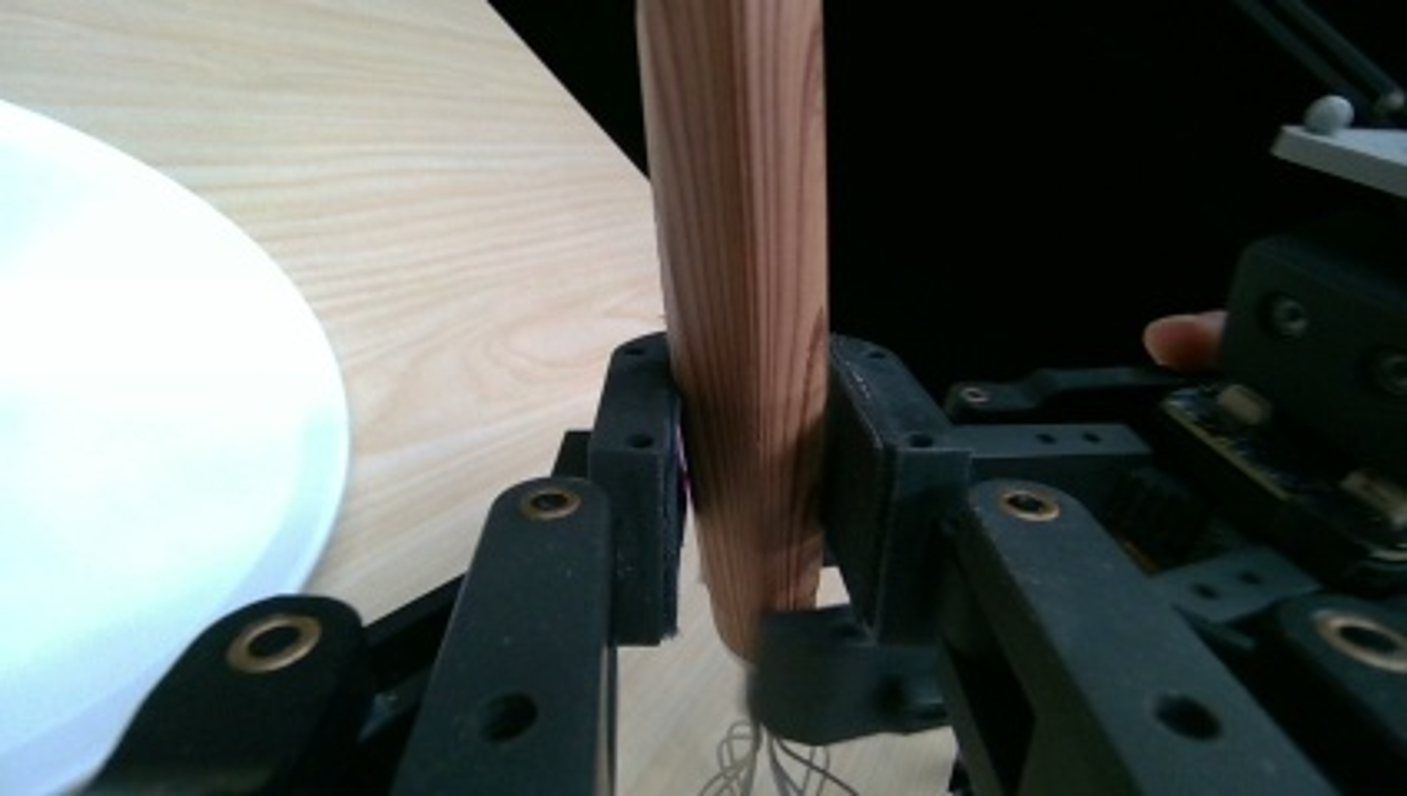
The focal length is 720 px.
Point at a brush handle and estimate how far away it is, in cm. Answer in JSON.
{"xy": [731, 51], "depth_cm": 7.3}
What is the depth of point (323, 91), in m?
0.328
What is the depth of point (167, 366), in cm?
19.6
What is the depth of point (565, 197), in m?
0.406
